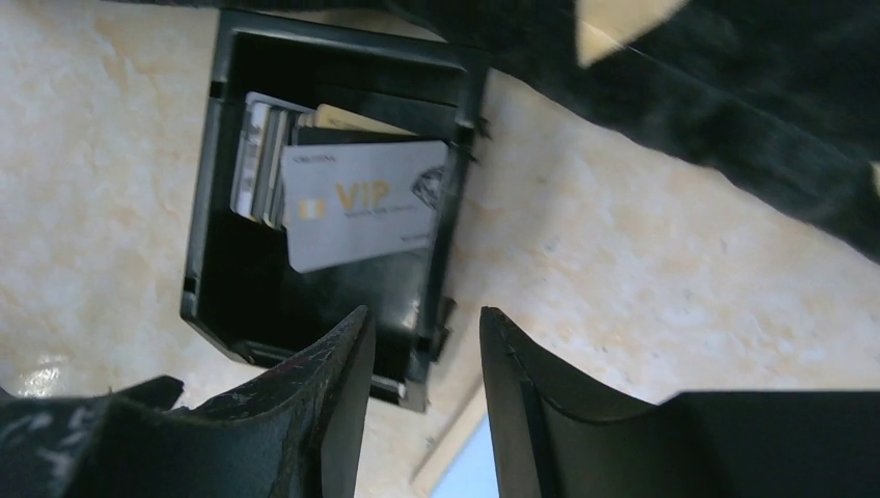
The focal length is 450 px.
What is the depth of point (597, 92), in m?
0.194
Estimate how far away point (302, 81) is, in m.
0.239
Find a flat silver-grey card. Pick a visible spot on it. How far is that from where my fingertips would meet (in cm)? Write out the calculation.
Where the fingertips would meet: pixel (428, 314), depth ≈ 14.9 cm
Flat silver-grey card: pixel (363, 202), depth ≈ 21.1 cm
Forward = object depth − fingertip depth = 21.1 − 14.9 = 6.2 cm
Right of the fingertips ≈ -3.2 cm
Down from the fingertips ≈ -4.4 cm
Total distance = √(forward² + right² + down²) = √(6.2² + (-3.2)² + (-4.4)²) = 8.2 cm
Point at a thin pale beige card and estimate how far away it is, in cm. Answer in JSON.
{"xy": [358, 119], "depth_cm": 20.4}
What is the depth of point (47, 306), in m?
0.312
